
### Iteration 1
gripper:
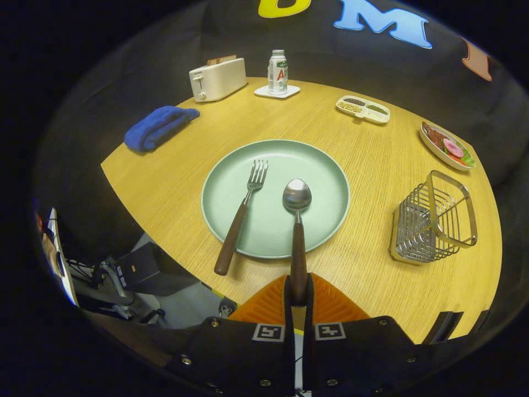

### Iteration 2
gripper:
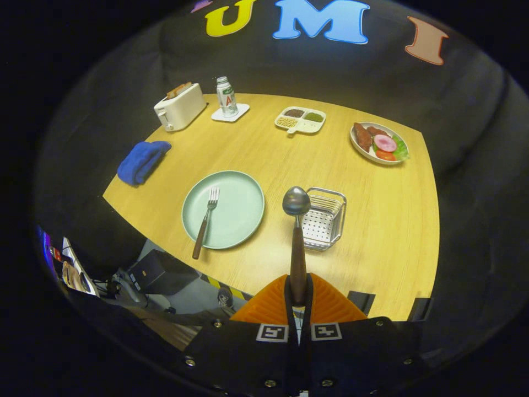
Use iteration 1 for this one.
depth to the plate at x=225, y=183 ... 27.7 cm.
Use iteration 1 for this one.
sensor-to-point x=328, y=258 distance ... 20.2 cm.
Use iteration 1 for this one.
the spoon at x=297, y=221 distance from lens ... 21.1 cm.
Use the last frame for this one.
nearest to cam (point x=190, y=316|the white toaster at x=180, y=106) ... Point x=190, y=316.
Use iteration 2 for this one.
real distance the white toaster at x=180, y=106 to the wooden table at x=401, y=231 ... 85.2 cm.
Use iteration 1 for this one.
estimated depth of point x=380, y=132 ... 34.4 cm.
